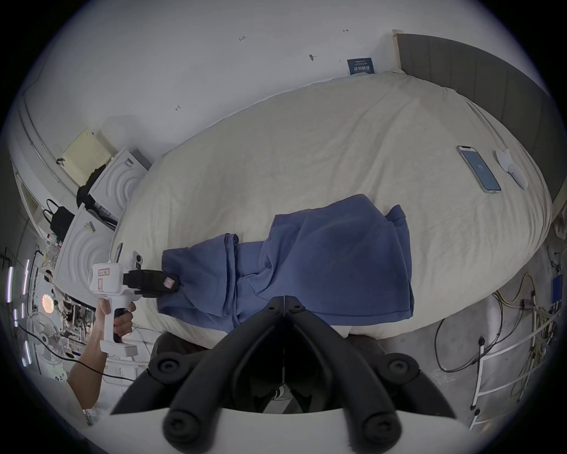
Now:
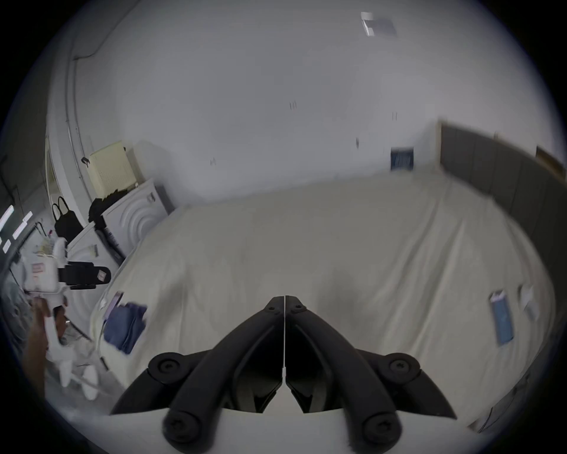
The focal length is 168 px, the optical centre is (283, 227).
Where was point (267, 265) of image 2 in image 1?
[233, 156]
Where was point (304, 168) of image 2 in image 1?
[264, 89]
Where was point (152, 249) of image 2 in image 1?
[139, 198]
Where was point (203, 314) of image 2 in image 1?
[184, 210]
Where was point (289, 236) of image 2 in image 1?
[252, 134]
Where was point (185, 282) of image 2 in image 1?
[168, 199]
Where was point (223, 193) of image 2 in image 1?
[194, 133]
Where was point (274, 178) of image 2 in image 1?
[238, 104]
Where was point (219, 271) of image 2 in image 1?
[195, 177]
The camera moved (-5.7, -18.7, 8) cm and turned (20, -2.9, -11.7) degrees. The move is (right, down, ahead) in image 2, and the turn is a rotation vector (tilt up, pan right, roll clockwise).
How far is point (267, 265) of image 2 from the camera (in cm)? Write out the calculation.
Same point in image 1: (233, 156)
Lens distortion: too large to triangulate
Depth ~ 49.7 cm
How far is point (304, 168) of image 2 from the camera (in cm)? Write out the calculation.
Same point in image 1: (264, 89)
Lens distortion: too large to triangulate
Depth ~ 102.9 cm
